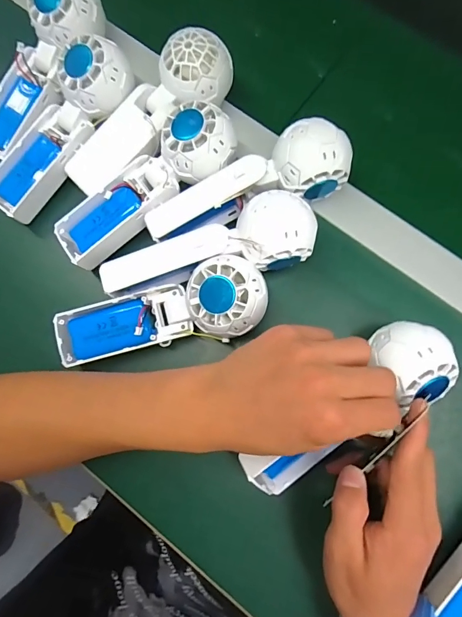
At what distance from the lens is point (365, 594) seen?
24.3 cm

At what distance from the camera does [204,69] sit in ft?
1.057

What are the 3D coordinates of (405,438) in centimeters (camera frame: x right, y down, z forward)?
(11.2, 8.3, 24.8)

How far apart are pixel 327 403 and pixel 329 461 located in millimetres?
124

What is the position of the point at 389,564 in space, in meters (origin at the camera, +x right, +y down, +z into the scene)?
(0.097, 0.157, 0.237)

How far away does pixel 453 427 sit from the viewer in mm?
318

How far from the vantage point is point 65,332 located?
0.323 metres

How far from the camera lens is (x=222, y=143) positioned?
0.310 metres

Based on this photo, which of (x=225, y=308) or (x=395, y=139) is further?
(x=395, y=139)

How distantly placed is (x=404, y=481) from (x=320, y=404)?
90mm

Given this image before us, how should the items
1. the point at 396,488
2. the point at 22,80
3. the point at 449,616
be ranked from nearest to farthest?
the point at 396,488 < the point at 449,616 < the point at 22,80

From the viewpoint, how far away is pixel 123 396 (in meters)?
0.293

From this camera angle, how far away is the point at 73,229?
34.3 cm

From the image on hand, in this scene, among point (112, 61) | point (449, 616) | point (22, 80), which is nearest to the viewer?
point (449, 616)

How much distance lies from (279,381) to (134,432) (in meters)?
0.129

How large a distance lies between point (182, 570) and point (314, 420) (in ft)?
0.894

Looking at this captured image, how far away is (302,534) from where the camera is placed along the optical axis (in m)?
0.310

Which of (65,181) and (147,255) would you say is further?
(65,181)

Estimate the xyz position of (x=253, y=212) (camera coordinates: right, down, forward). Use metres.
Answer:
(0.017, -0.072, 0.290)

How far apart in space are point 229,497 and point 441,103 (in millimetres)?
399

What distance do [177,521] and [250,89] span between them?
0.399 meters

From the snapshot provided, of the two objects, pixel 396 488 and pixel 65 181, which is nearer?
pixel 396 488

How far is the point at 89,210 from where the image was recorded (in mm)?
341
